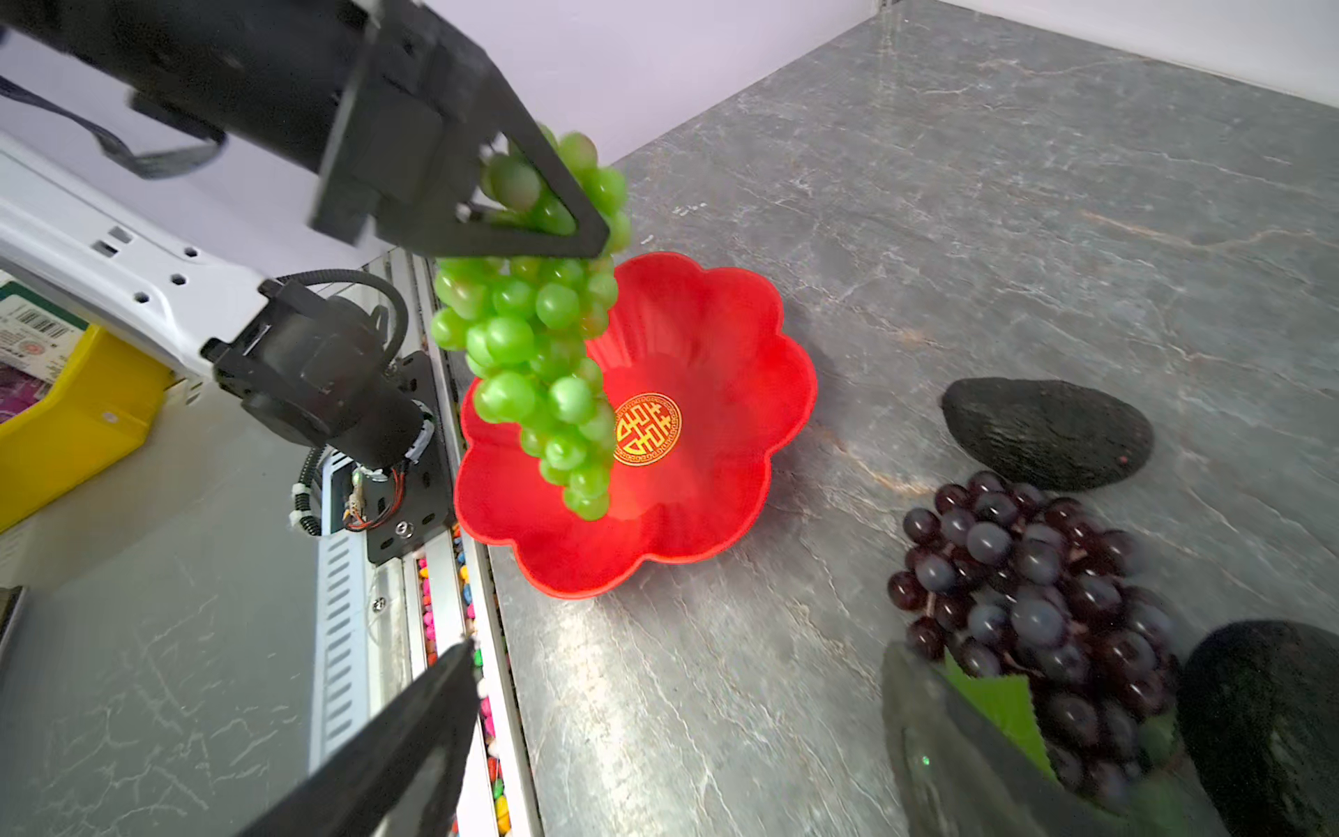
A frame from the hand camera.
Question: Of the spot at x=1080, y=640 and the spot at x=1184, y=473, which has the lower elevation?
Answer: The spot at x=1184, y=473

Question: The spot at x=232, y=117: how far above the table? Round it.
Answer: 0.26 meters

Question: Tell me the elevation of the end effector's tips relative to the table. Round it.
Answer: 0.19 meters

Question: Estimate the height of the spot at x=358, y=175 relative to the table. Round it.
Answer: 0.24 meters

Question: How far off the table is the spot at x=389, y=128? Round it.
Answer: 0.25 meters

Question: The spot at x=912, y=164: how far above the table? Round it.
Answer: 0.00 meters

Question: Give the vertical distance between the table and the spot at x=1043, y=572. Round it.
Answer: 0.06 meters

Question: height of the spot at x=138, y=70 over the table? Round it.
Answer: 0.28 meters

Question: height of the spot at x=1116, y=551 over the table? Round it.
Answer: 0.05 meters

